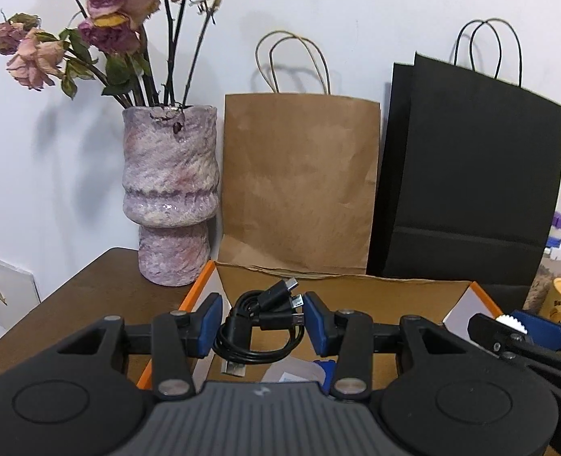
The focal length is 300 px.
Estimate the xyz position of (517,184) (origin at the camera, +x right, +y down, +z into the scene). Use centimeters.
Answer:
(30.1, -5.3, 29.1)

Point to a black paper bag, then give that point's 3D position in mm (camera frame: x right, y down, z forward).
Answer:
[471,173], at (226, -63, 300)

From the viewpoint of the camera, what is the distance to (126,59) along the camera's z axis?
0.26m

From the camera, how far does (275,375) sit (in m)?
0.19

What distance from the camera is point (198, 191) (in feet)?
1.18

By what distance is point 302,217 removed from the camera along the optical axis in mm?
383

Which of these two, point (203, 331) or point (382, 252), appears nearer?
point (203, 331)

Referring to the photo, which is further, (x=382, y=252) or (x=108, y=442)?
(x=382, y=252)

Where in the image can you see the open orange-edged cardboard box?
(200, 291)

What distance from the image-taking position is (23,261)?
591 millimetres

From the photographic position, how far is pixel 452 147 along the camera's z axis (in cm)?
29.5

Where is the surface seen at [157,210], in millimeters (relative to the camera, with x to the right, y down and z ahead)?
(-147, -21, 340)

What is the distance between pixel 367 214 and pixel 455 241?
12.1cm

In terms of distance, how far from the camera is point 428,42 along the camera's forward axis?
344 mm

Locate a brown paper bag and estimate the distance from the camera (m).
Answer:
(297, 181), 0.375 m

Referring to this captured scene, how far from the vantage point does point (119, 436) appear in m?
0.04

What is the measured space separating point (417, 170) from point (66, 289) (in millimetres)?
484

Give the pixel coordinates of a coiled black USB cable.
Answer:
[261,331]

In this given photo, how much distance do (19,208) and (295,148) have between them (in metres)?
0.68

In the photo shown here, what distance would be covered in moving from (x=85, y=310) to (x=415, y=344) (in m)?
0.38
